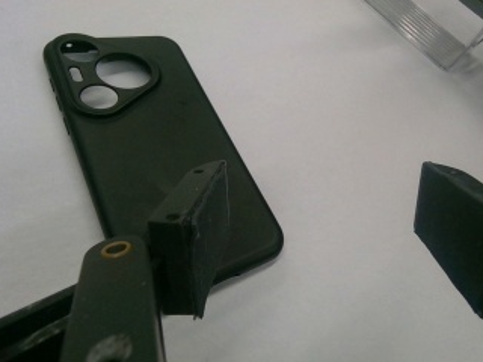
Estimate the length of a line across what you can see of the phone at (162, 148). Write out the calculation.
True span: about 7.9 cm
Edge pixels: (89, 190), (218, 118)
Span in the image = sqrt((218 - 89)^2 + (190 - 118)^2) = 148 px
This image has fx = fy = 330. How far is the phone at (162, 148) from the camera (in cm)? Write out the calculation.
Distance = focal length * true span / span in the image = 330 * 7.9 / 148 = 17.6 cm
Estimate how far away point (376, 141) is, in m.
0.257
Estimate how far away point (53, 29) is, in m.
0.201
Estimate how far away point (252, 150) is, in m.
0.207
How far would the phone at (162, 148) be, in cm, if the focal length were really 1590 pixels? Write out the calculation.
Distance = focal length * true span / span in the image = 1590 * 7.9 / 148 = 84.9 cm
